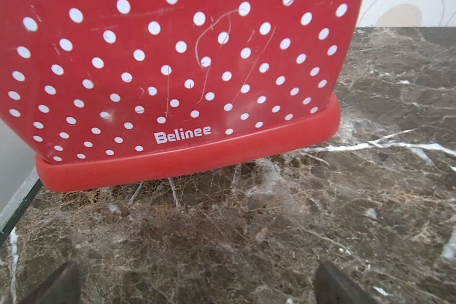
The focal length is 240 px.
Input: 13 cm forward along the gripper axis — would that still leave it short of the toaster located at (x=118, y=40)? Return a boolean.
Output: false
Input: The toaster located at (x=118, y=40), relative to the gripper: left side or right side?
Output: left
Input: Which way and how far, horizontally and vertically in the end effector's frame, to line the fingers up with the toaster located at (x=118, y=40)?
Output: left 4.1 cm / up 7.7 cm
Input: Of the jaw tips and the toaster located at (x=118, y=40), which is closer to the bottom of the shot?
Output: the jaw tips
